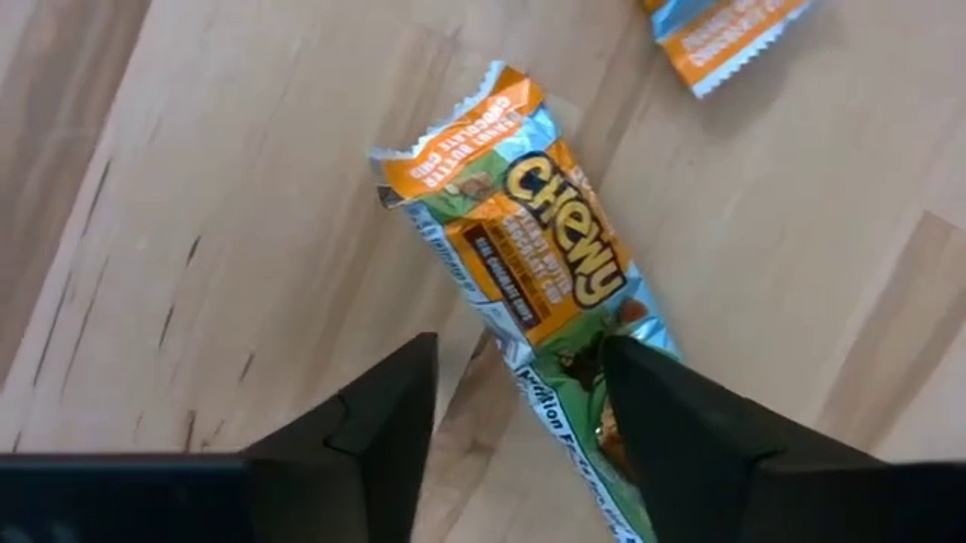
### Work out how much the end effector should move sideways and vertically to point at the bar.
Jog 0.3 centimeters left and 2.3 centimeters up.

